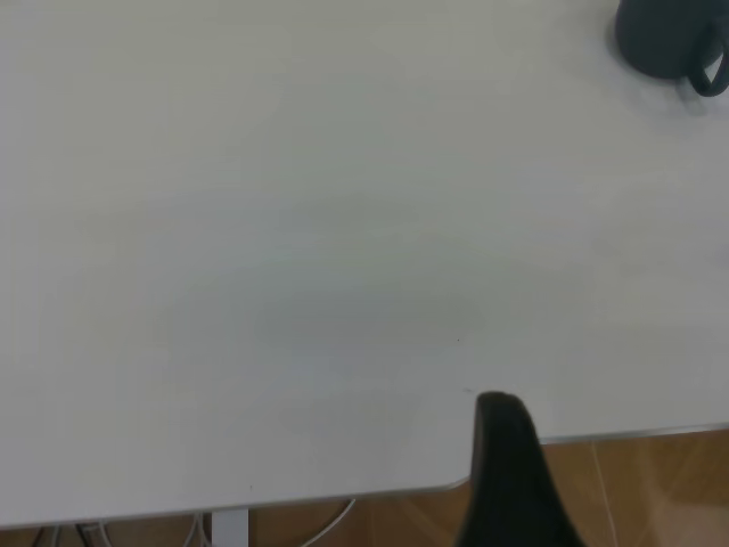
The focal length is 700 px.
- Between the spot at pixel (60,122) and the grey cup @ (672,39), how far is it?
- 0.458 m
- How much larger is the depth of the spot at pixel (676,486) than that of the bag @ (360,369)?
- I can't see the bag here.
